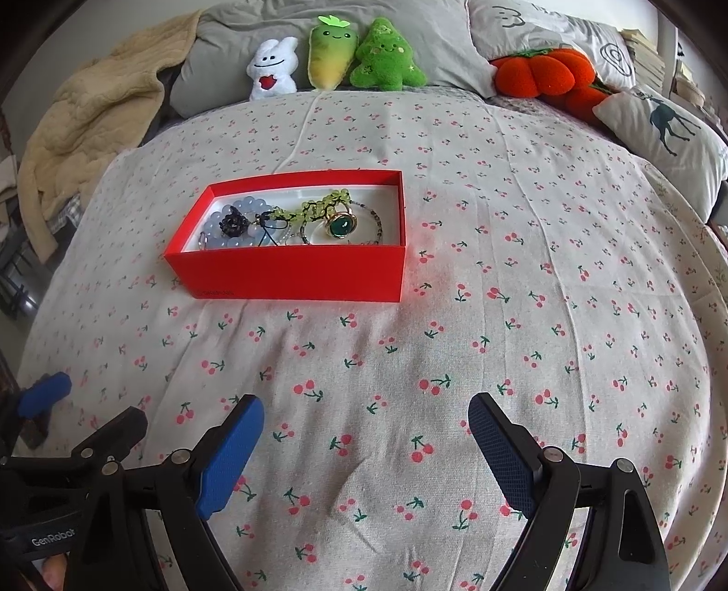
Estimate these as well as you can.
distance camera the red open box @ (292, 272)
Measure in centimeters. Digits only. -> 18.6
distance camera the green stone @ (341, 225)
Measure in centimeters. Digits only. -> 19.4
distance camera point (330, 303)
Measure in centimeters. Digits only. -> 20.7
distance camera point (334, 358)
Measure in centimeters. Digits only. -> 18.0
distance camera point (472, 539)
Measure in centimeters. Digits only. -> 9.9
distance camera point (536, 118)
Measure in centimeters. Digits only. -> 38.4
